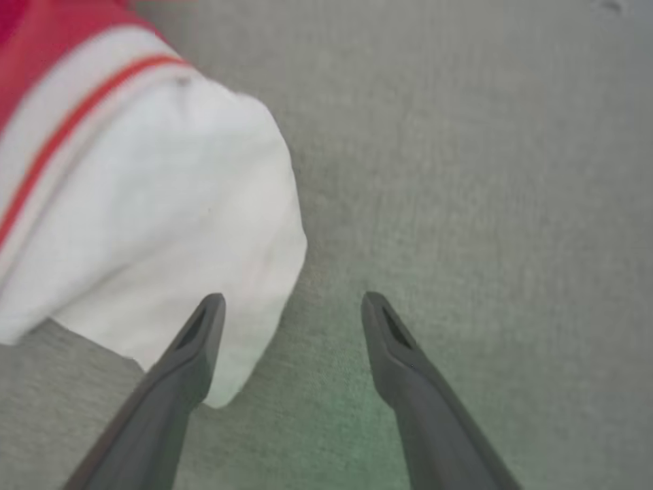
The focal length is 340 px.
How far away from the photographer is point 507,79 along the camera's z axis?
191 mm

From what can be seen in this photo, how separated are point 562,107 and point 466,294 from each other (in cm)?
12.7

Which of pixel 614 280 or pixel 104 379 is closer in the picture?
pixel 104 379

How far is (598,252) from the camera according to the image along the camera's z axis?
0.175 meters

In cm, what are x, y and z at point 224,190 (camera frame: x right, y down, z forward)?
(-3.4, -1.8, 10.9)

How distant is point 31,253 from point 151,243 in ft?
0.112

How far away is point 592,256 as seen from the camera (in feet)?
0.567

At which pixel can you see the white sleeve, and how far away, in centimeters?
[156, 224], 9.9 centimeters

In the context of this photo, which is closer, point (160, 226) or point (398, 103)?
point (160, 226)

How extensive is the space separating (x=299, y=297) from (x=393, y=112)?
3.87 inches

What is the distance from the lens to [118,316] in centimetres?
10.4

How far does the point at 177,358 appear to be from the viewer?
0.247 feet

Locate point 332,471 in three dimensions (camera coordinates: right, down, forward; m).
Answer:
(0.002, 0.086, 0.127)

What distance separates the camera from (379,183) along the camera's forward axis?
0.499 ft

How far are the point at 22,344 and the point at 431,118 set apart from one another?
0.658 feet

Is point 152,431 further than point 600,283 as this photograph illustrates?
No

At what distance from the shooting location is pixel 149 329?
0.106m

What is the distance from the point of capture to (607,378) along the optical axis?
15.9cm
